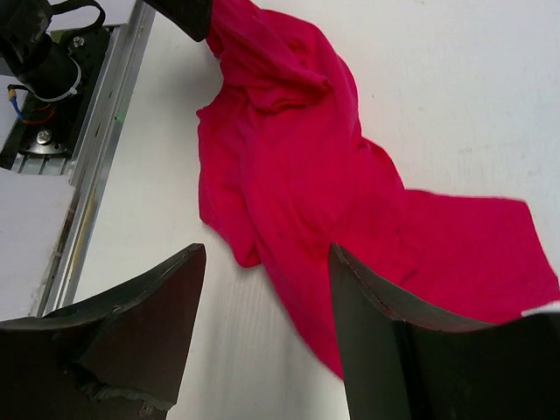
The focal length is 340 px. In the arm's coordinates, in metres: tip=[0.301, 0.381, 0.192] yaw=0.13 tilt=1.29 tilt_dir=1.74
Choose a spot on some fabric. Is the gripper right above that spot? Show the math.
Fabric: at (294, 183)
Spot straight below the gripper: (292, 301)
Error right in the picture: about 0.005 m
Error up in the picture: about 0.090 m
Picture right, in the arm's axes = (cos(yaw), sin(yaw)) = (cos(0.13), sin(0.13)) = (0.992, 0.130)
Picture up, in the arm's axes = (-sin(yaw), cos(yaw)) = (-0.130, 0.992)
Move = error right * picture right + error up * picture up = 0.005 * (0.992, 0.130) + 0.090 * (-0.130, 0.992) = (-0.007, 0.090) m
Goal = tip + move = (0.301, 0.381) + (-0.007, 0.090) = (0.294, 0.471) m
Length of the move = sqrt((-0.007)^2 + 0.090^2) = 0.090 m
Lined up (within 0.02 m)? 0.090 >= 0.02, so no
